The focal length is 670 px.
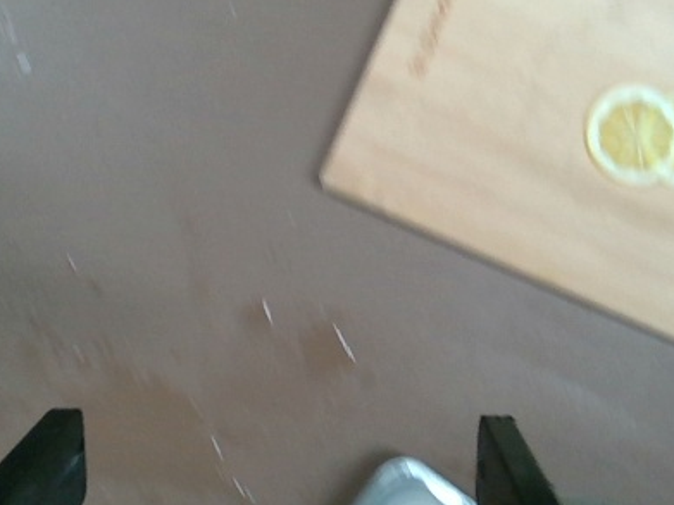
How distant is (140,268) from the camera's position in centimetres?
40.0

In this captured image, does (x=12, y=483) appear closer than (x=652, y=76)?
Yes

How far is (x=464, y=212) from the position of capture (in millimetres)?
409

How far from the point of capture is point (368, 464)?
1.365ft

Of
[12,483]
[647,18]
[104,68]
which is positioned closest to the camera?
[12,483]

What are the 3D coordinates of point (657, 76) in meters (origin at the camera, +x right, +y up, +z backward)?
(0.205, 0.112, -0.421)

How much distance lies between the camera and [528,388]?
0.424 metres

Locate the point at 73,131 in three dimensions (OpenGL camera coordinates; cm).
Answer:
(-15.9, 7.3, -39.4)

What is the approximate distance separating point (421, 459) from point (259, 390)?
108mm

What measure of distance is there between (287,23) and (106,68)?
0.373ft

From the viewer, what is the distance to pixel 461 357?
0.419 metres

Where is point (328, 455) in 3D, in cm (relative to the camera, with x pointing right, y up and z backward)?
(-0.5, -12.2, -41.4)

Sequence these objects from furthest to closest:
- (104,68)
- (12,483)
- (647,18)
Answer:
(647,18), (104,68), (12,483)

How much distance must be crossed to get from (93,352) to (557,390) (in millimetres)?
284

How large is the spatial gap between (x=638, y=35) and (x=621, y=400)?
0.232 m

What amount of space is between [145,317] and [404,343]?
0.157 metres

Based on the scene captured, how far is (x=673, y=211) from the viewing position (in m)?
0.423

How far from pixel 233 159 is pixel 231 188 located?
0.059ft

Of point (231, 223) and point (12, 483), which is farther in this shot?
point (231, 223)

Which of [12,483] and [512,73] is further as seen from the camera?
[512,73]

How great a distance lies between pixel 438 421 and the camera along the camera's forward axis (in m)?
0.419

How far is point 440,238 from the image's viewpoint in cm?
41.1

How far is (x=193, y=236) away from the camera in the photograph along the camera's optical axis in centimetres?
40.3
